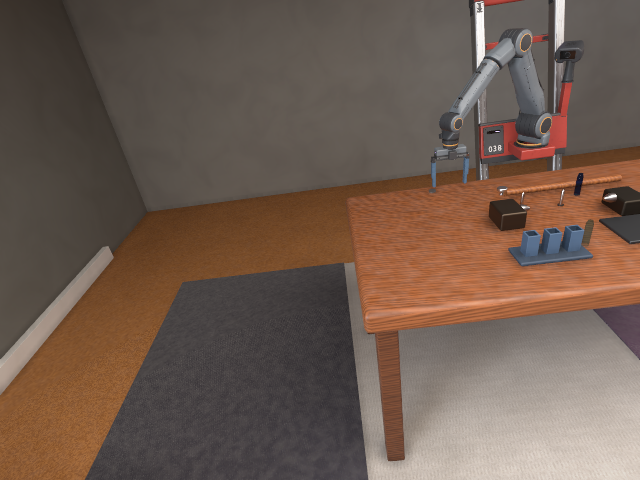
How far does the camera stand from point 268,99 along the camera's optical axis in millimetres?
3631

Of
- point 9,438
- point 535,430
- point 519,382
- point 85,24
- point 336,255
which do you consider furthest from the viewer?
point 85,24

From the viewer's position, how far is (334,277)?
265.6 centimetres

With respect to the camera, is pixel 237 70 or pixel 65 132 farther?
pixel 237 70

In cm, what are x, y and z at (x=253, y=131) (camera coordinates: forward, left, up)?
(378.0, 64.7, 105.5)

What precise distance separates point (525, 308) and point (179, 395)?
5.476 feet

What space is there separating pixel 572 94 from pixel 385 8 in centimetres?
193.5

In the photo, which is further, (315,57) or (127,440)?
(315,57)

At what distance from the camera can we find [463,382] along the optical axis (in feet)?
5.959

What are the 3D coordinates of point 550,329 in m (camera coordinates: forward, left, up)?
(2.015, -1.195, -0.464)

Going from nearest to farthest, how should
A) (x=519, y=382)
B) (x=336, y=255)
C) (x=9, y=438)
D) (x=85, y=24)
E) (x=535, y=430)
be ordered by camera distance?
(x=535, y=430)
(x=519, y=382)
(x=9, y=438)
(x=336, y=255)
(x=85, y=24)

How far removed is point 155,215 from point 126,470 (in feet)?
9.436

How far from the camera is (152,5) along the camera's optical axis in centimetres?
324.5

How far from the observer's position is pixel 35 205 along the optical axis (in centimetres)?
267.1

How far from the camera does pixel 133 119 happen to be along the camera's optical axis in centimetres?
371.3

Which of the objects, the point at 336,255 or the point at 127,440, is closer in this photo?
the point at 127,440

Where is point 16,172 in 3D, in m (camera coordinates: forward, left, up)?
(2.547, 1.989, 0.442)

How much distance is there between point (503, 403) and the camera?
5.570 feet

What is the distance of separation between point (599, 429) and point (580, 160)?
10.062 feet

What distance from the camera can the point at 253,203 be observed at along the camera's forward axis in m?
4.005

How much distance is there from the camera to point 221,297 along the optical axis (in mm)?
2640

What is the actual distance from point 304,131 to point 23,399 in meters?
2.939

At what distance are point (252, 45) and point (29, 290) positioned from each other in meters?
2.565
